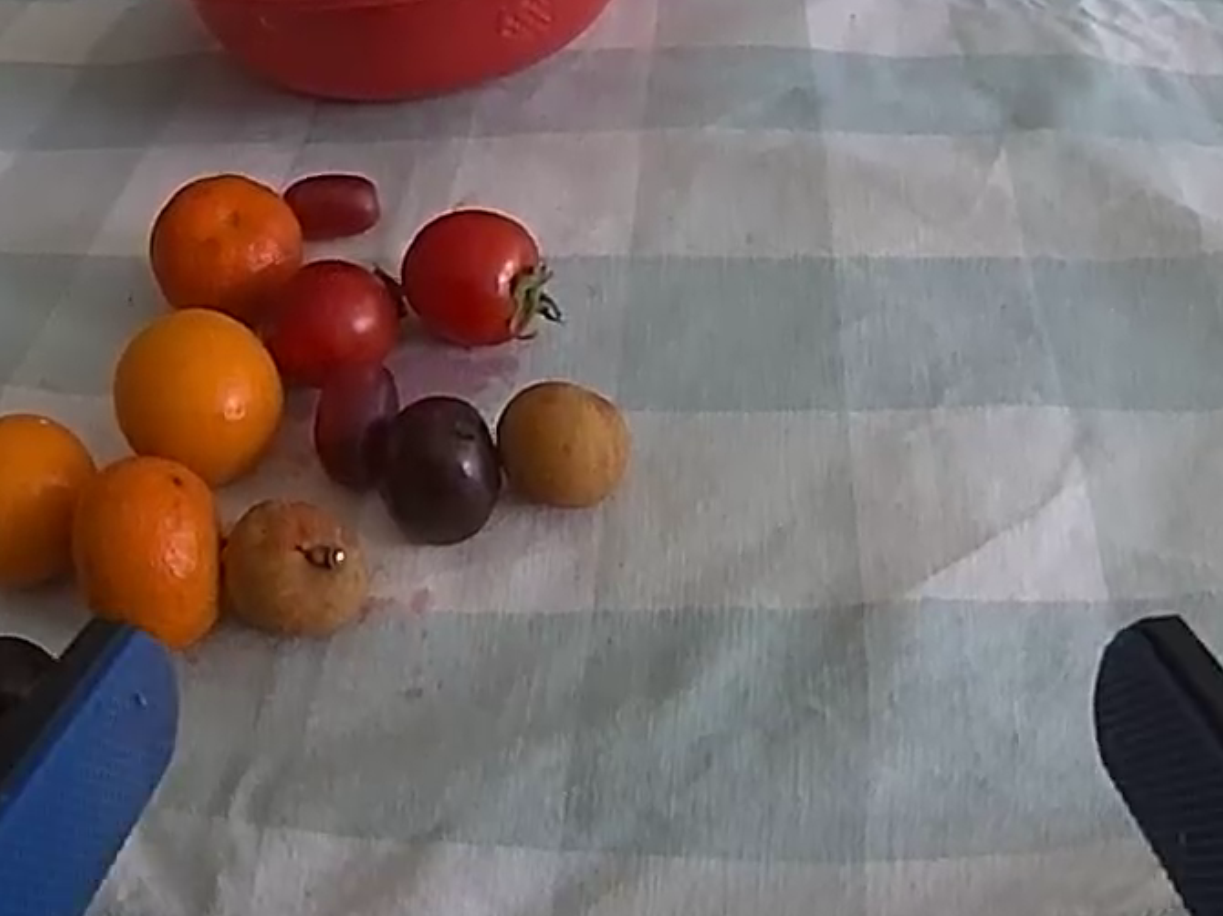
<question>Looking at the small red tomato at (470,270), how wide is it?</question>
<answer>The width across the small red tomato at (470,270) works out to 3.4 centimetres.</answer>
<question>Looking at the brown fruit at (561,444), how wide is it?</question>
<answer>The width across the brown fruit at (561,444) works out to 2.7 centimetres.</answer>
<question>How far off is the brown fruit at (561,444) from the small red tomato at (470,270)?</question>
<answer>The brown fruit at (561,444) lies at a distance from the small red tomato at (470,270) of about 5.5 centimetres.</answer>
